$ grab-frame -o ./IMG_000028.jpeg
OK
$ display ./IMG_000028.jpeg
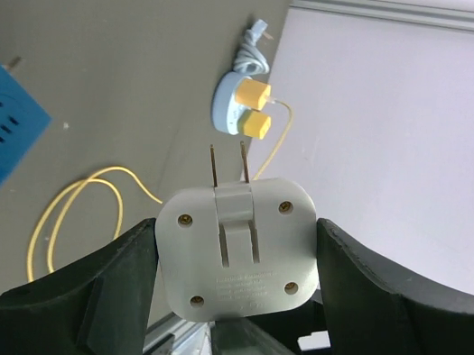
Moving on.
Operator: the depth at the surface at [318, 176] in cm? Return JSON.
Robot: {"value_cm": 79.2}
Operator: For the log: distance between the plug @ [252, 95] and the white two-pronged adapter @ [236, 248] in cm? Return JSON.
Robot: {"value_cm": 43.8}
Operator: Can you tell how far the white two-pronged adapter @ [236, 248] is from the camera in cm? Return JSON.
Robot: {"value_cm": 13.7}
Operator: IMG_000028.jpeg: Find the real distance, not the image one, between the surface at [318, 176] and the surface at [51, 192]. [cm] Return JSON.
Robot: {"value_cm": 59.3}
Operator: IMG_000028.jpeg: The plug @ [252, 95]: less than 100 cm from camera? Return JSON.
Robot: {"value": true}
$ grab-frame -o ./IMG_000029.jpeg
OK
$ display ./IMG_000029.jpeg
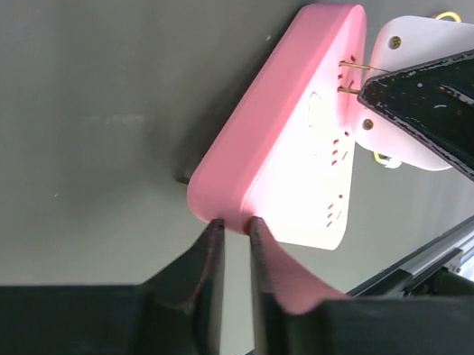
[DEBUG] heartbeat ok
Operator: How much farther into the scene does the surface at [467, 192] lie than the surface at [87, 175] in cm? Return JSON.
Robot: {"value_cm": 38.9}
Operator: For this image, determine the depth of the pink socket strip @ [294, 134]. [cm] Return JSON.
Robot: {"value_cm": 15.7}
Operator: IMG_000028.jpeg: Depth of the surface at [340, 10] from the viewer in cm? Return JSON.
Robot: {"value_cm": 77.0}
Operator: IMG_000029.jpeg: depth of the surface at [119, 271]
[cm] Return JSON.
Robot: {"value_cm": 16.8}
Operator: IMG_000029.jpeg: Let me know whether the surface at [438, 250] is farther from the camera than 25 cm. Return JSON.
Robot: {"value": true}
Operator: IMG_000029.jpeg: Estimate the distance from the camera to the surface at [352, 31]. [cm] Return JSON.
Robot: {"value_cm": 17.9}
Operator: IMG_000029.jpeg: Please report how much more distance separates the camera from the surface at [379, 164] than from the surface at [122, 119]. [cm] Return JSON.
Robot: {"value_cm": 16.7}
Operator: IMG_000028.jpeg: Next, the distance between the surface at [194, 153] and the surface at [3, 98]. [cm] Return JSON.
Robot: {"value_cm": 36.7}
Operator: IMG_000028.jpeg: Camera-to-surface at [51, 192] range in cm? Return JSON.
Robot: {"value_cm": 31.4}
